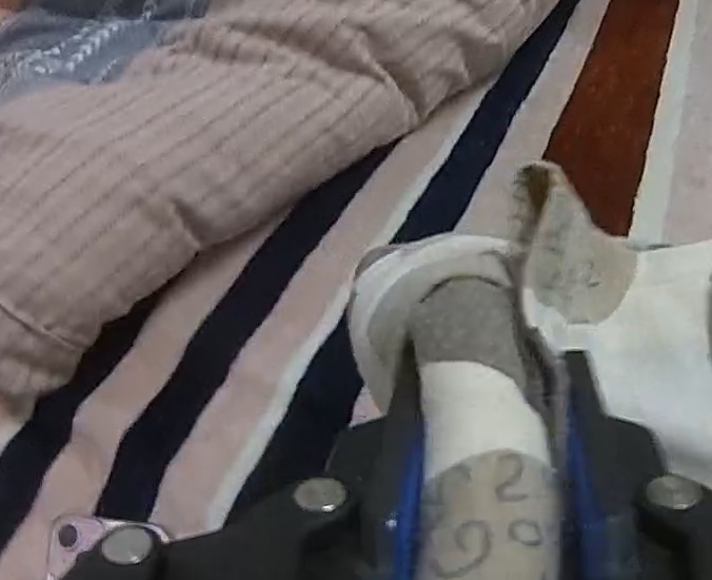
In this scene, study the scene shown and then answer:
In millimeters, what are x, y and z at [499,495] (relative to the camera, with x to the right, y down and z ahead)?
(18, 28, 82)

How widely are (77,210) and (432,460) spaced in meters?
0.291

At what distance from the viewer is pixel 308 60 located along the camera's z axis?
0.413 metres

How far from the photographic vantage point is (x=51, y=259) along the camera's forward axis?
312 millimetres

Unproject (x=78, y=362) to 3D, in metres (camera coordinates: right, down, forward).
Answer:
(-0.154, 0.043, 0.332)

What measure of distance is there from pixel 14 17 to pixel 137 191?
0.250 m

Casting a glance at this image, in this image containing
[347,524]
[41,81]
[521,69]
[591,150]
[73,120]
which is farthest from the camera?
[521,69]

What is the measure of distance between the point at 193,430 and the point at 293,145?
179 millimetres

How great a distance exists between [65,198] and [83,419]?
11.5 centimetres

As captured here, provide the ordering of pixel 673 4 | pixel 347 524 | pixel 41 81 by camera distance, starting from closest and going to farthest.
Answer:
pixel 347 524 → pixel 41 81 → pixel 673 4

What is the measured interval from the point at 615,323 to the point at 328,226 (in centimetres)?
29.8

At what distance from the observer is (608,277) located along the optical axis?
0.128 meters

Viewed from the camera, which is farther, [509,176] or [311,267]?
[509,176]

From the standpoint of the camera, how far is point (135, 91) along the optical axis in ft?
1.260

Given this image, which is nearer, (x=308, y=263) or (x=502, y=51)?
(x=308, y=263)

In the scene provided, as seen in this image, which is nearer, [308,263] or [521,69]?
[308,263]

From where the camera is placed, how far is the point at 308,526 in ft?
0.252

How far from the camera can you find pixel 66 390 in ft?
1.092

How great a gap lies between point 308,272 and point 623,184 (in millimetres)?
229

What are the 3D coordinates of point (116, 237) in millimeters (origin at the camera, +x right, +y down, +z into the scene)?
(-130, -24, 331)

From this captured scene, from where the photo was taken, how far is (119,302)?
33.7 centimetres

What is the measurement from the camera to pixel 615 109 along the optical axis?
48.0 centimetres

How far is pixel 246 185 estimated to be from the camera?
37.1 cm
